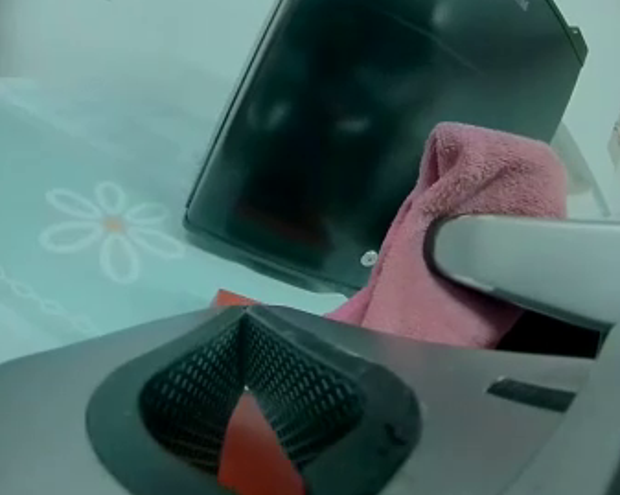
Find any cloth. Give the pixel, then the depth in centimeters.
[486, 175], 9.3 centimeters
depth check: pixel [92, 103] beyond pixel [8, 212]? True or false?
True
